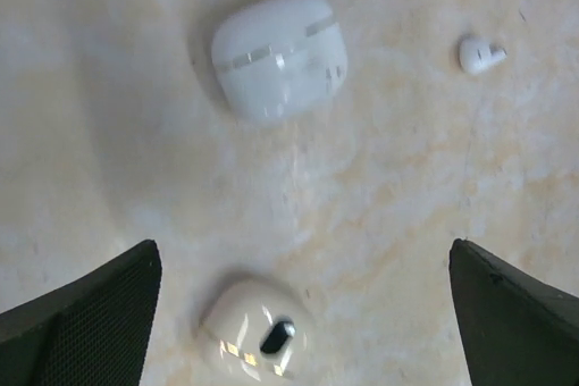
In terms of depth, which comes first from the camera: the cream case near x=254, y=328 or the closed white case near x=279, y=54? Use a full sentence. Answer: Of the closed white case near x=279, y=54 and the cream case near x=254, y=328, the one nearer the lens is the closed white case.
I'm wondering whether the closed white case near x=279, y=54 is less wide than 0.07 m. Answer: Yep
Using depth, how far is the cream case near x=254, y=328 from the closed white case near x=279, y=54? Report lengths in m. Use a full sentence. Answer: The segment joining the cream case near x=254, y=328 and the closed white case near x=279, y=54 has a length of 0.115 m.
